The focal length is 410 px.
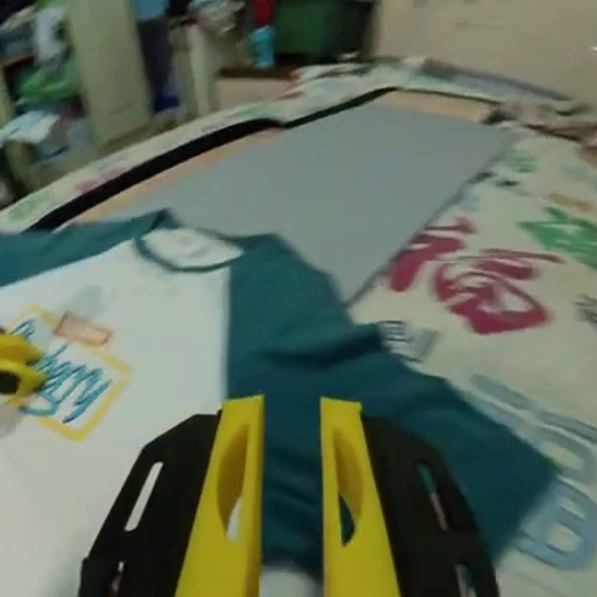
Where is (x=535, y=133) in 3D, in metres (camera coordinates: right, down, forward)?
(1.090, -0.841, 1.731)

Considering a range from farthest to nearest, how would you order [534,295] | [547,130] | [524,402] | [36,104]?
[36,104] > [547,130] > [534,295] > [524,402]

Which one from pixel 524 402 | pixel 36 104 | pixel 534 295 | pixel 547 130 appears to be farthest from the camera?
pixel 36 104

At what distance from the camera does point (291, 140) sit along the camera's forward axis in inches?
58.45

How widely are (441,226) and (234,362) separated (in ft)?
1.99

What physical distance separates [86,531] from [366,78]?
2922 millimetres

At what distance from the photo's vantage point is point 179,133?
1744 millimetres

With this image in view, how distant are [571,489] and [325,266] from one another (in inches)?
22.28

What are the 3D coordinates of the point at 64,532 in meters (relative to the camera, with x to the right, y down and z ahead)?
(-0.294, 0.267, 0.392)

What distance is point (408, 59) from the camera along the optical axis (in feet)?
9.68

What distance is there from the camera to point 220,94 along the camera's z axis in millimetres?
3361

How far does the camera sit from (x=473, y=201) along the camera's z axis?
1.05 meters

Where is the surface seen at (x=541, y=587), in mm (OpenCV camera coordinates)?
(277, 297, 323)

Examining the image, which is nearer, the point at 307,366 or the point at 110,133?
the point at 307,366

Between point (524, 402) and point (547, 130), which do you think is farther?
point (547, 130)

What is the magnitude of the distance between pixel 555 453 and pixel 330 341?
0.36 meters

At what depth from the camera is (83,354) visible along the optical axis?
2.080 feet

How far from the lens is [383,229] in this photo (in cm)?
91.2

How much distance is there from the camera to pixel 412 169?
1.22m

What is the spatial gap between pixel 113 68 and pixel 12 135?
163.6cm

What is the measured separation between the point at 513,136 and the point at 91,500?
1.97 m

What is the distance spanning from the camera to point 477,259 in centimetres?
82.1

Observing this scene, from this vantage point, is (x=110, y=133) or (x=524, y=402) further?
(x=110, y=133)
